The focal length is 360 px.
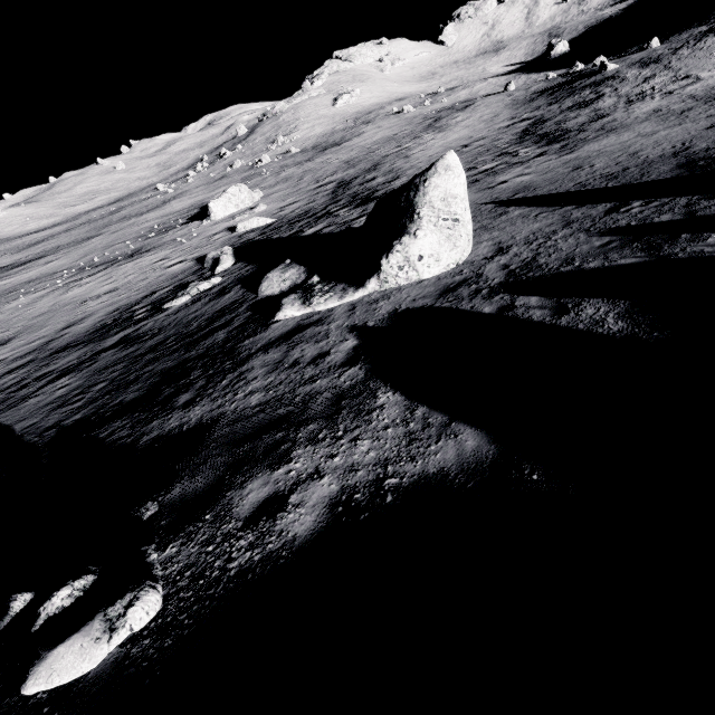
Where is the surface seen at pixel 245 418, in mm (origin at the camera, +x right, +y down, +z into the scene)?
(-2211, 1199, 7039)

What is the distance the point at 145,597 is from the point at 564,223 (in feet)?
40.5

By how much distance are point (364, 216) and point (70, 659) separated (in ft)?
66.2

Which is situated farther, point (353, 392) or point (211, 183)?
point (211, 183)

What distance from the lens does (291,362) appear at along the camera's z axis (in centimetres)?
850

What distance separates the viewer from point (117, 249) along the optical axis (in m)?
35.3

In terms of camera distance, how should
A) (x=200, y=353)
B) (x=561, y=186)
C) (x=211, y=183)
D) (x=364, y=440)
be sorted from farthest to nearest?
(x=211, y=183) → (x=561, y=186) → (x=200, y=353) → (x=364, y=440)

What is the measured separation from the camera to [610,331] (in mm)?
5758

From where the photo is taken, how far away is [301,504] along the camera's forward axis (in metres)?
4.59

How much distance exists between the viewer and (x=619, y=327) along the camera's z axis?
575cm

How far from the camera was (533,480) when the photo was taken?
157 inches

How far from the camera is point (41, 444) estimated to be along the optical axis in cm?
941

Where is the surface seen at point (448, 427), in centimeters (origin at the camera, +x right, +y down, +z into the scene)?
(131, 100, 513)

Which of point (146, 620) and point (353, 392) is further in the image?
point (353, 392)

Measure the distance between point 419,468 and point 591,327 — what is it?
12.8ft

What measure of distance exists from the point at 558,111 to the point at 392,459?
41.3 m

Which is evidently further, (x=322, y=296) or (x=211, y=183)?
(x=211, y=183)

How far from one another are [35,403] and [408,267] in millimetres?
13102

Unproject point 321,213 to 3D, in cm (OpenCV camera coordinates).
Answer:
(-252, -995, 2478)

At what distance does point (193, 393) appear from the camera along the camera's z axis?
8.84m

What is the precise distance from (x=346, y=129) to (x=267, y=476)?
278ft

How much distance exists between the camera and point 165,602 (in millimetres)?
3838

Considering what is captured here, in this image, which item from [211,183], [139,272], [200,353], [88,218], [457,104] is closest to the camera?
[200,353]
